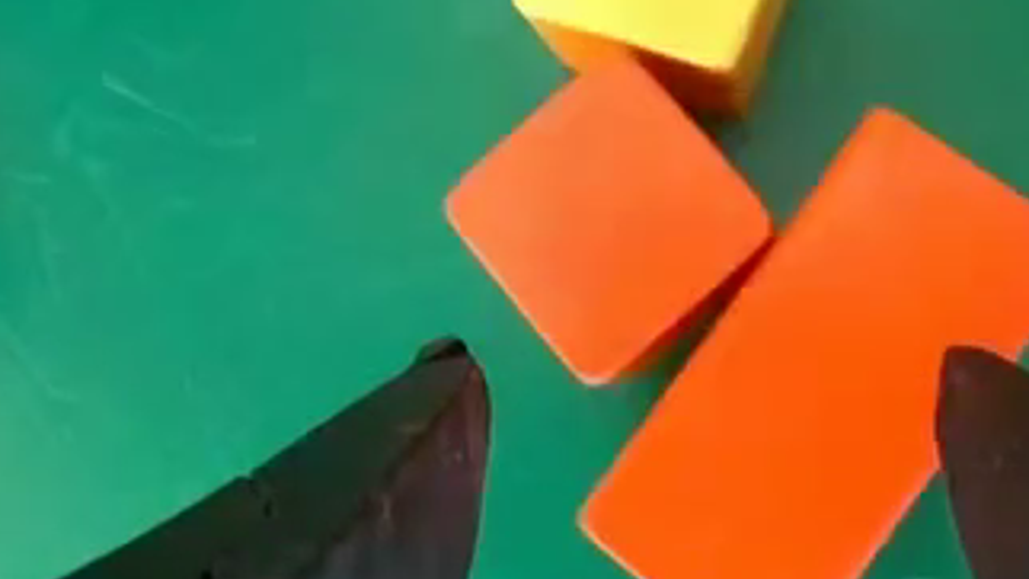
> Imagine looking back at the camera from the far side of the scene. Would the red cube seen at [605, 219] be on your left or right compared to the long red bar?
right
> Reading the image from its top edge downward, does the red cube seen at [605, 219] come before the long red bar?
yes
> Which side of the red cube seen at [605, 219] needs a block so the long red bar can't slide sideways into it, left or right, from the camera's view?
right
